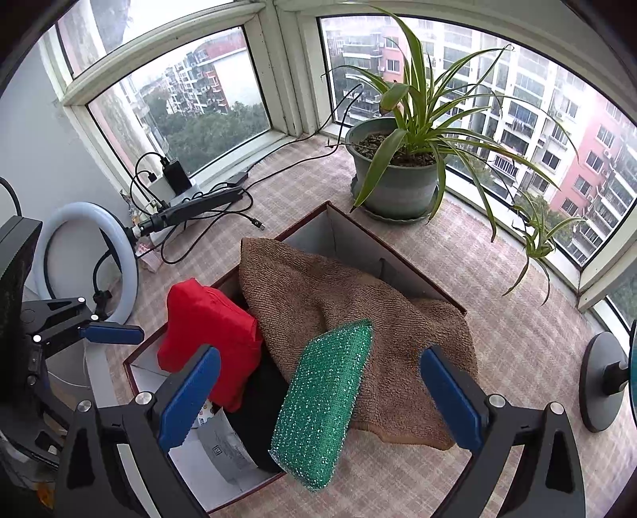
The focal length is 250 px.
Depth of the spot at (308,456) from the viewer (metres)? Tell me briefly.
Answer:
The spot at (308,456) lies at roughly 0.119 m from the camera.
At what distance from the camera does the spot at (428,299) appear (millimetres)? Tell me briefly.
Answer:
The spot at (428,299) has a depth from the camera of 236 mm.
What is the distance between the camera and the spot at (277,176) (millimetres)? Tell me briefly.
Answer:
The distance from the camera to the spot at (277,176) is 463 mm.
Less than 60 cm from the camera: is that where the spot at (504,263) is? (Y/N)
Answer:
Y
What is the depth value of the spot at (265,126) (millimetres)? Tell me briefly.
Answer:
Measured from the camera, the spot at (265,126) is 518 mm away.
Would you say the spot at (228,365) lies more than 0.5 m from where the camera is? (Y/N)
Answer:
N
